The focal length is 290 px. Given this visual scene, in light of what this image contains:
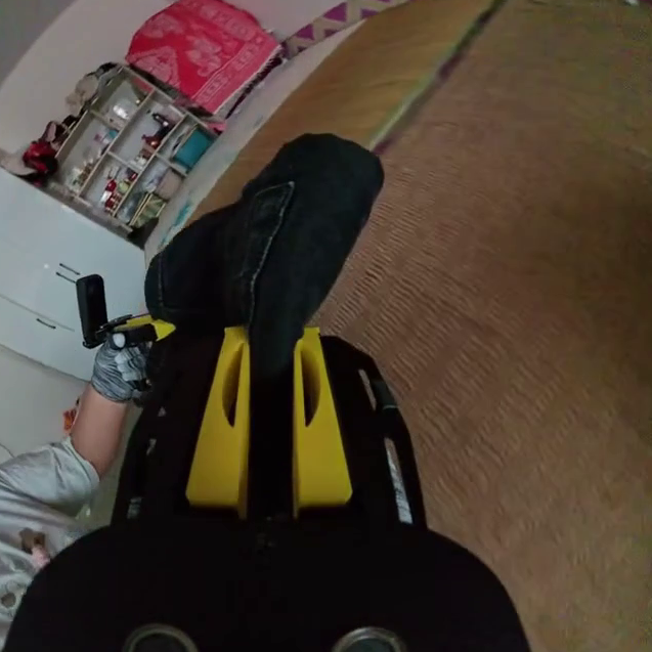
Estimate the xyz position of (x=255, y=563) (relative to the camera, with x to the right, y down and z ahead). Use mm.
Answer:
(-11, 43, 40)

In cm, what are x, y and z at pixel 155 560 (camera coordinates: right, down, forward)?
(-2.9, 4.4, 3.6)

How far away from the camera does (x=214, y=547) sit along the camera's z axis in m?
0.042

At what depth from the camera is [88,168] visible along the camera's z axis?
1.867m

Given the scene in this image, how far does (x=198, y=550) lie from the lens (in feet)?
0.133

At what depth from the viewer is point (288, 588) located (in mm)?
37

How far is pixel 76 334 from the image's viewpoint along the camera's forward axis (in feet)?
6.644

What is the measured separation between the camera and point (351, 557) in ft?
0.144

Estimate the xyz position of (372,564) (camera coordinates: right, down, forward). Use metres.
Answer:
(0.010, 0.044, 0.043)

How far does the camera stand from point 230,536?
0.044m

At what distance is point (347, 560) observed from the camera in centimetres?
4.3

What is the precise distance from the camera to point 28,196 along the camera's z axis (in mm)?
1306
